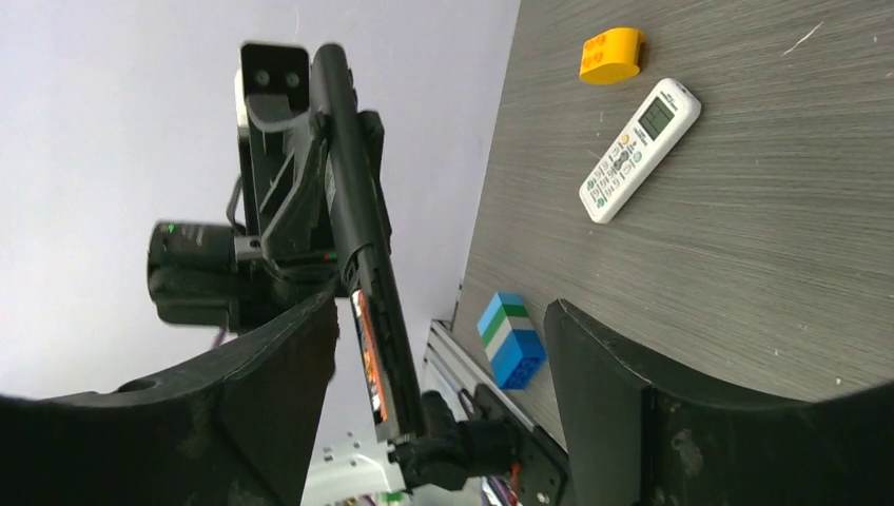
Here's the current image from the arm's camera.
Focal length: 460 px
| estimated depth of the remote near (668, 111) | 35.7 centimeters. |
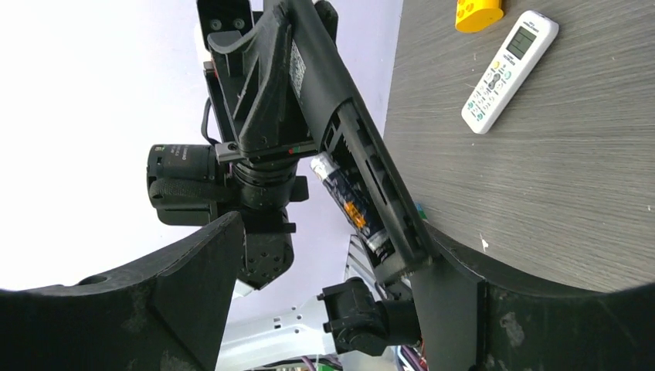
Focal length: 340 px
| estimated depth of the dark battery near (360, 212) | 12.1 centimeters. |
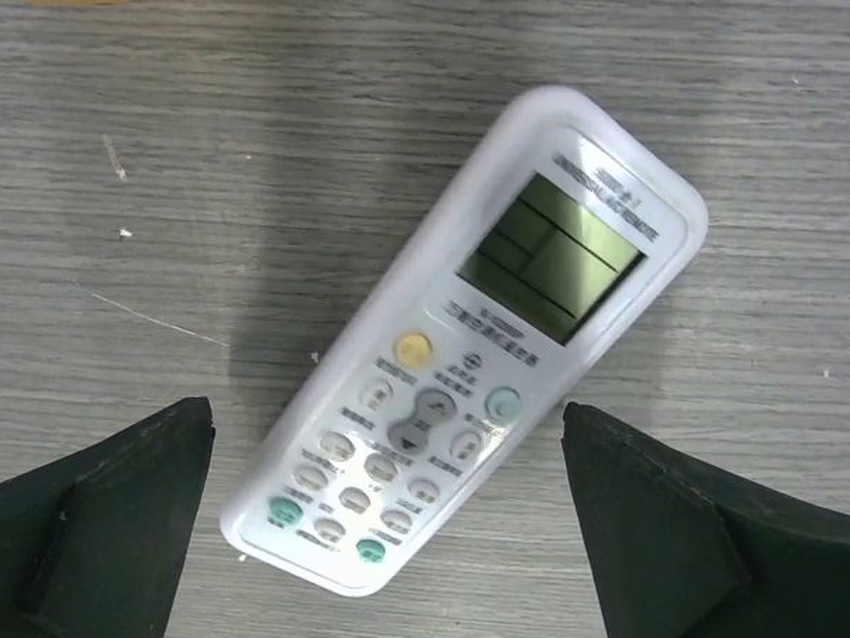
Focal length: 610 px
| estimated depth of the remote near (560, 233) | 12.1 centimeters. |
